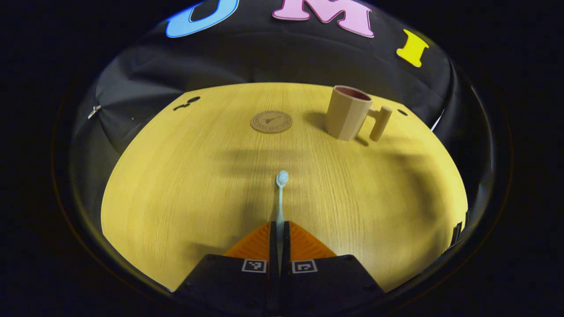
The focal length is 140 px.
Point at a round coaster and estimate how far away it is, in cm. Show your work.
Position in the image: (271, 121)
Endpoints: (250, 121), (291, 121)
Span in the image = 291 − 250 = 41 px
Real span ≈ 9.1 cm
Depth = focal length × real span ÷ span in the image = 140 × 9.1 ÷ 41 = 31.1 cm
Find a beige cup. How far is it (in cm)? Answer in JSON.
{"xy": [349, 109], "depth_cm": 20.8}
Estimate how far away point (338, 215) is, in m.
0.17
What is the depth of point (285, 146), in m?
0.25
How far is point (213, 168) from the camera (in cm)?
21.2
